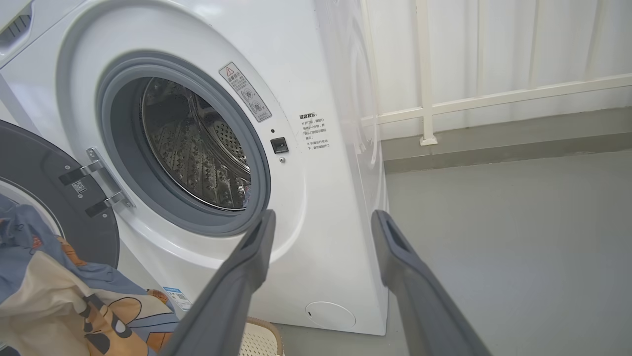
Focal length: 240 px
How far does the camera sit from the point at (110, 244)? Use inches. Approximately 18.2 in
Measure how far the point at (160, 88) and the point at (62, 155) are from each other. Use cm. Approximately 26.8 cm
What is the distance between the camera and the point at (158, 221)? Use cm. Approximately 50.3 cm
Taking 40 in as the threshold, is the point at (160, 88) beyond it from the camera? No
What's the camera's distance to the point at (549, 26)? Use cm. Approximately 74.9 cm
